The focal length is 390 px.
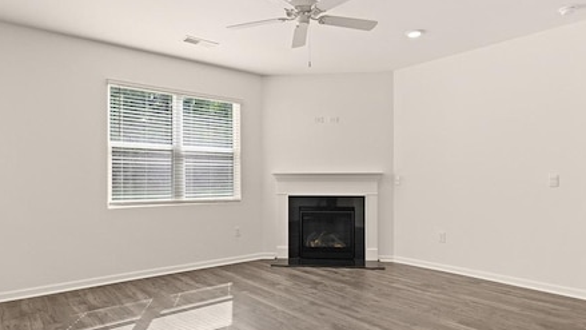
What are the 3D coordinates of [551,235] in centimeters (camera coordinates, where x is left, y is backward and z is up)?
(-264, -408, -73)

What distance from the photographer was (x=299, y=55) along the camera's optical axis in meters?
4.88

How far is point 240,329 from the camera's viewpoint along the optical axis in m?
2.99

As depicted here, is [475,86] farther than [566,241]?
Yes

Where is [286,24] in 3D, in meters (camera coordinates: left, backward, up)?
(0.07, -3.90, 1.35)

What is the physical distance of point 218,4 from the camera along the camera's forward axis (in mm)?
3434

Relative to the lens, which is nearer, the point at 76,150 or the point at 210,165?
the point at 76,150

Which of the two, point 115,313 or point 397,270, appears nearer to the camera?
point 115,313

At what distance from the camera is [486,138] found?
4.68 metres

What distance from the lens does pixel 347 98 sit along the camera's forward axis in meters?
5.74

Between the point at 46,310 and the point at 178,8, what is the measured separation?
2.91 meters

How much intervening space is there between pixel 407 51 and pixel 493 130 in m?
1.34

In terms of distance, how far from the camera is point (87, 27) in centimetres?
391

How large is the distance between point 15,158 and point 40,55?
1062mm

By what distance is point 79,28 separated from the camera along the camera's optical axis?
3.95m

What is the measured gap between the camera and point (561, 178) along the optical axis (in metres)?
4.05

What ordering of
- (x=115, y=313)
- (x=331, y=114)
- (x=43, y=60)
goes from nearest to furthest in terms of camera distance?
1. (x=115, y=313)
2. (x=43, y=60)
3. (x=331, y=114)

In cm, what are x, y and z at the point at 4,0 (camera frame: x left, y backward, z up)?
(241, -330, 137)

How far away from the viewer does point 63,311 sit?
11.0ft

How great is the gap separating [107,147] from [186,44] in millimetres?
1457

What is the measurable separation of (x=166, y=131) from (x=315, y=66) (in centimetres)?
214

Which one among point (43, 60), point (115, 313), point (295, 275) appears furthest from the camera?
point (295, 275)

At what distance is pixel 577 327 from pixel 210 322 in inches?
113
